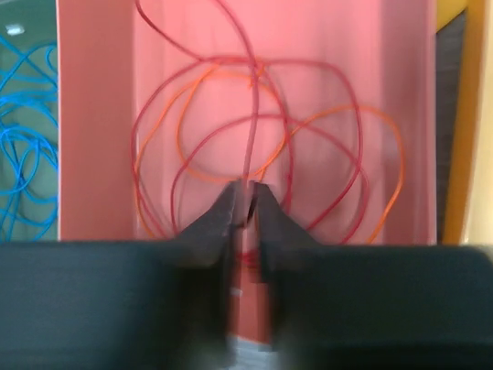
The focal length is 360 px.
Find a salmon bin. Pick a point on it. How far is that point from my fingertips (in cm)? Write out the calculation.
Where the fingertips would meet: at (248, 193), depth ≈ 14.9 cm
Salmon bin: at (239, 1), depth ≈ 20.9 cm
Forward = object depth − fingertip depth = 20.9 − 14.9 = 6.0 cm
Right of the fingertips ≈ -0.7 cm
Down from the fingertips ≈ -10.5 cm
Total distance = √(forward² + right² + down²) = √(6.0² + (-0.7)² + (-10.5)²) = 12.1 cm
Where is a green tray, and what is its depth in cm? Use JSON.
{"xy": [31, 12], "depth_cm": 23.1}
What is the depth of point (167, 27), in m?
0.230
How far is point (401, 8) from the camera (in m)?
0.172
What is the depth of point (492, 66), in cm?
16.8
